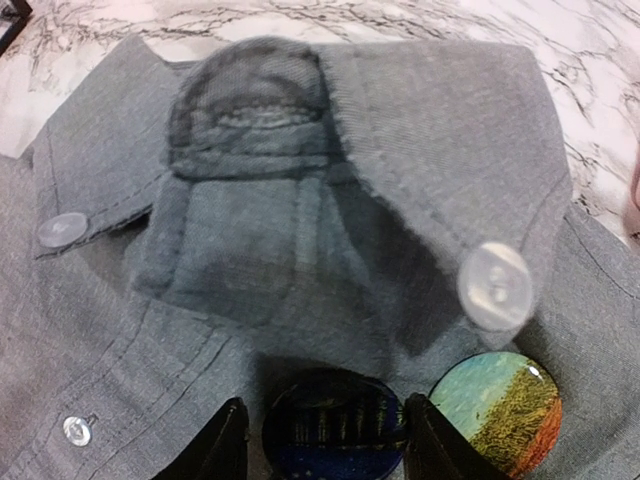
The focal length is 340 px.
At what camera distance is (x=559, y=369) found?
0.085 m

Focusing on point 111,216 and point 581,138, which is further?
point 581,138

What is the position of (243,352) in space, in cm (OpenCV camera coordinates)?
(-2.3, 3.4, 9.6)

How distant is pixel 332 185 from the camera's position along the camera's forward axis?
0.218 feet

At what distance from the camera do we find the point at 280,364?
95 millimetres

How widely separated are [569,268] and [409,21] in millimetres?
126

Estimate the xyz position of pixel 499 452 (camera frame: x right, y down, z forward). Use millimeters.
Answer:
(49, 60, 73)

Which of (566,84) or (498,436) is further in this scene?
(566,84)

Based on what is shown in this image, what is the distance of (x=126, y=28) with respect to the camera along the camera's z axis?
5.60 inches

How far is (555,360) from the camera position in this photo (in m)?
0.086

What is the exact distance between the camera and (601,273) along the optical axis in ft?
0.333

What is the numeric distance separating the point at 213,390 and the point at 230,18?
0.160 metres

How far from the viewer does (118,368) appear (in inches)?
3.69

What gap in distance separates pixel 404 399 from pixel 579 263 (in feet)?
0.271

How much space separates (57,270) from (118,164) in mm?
45

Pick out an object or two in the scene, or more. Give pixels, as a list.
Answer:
- clear collar button (496, 285)

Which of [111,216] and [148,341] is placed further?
[148,341]

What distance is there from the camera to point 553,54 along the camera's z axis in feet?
0.422
